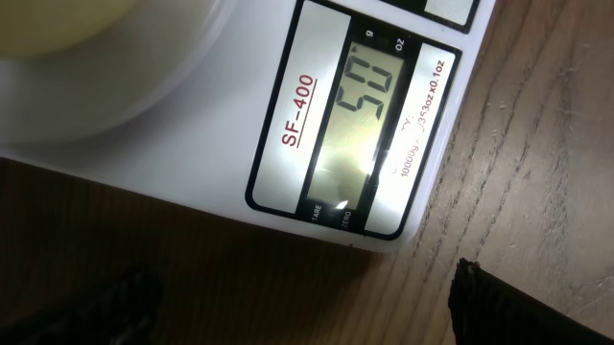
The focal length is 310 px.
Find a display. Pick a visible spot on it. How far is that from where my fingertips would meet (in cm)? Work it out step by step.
Where the fingertips would meet: pixel (305, 283), depth ~ 9.5 cm
Display: pixel (371, 70), depth ~ 10.0 cm
Forward = object depth - fingertip depth = 10.0 - 9.5 = 0.5 cm
Right of the fingertips ~ 2.1 cm
Down from the fingertips ~ -6.7 cm
Distance = sqrt(forward**2 + right**2 + down**2) = sqrt(0.5**2 + 2.1**2 + (-6.7)**2) = 7.0 cm
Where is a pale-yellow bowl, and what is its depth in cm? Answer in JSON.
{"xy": [45, 25], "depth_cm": 7.4}
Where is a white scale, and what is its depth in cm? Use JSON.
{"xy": [293, 142], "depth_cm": 9.9}
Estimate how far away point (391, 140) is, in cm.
10.4
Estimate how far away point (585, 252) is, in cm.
12.9
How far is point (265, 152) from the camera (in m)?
0.099
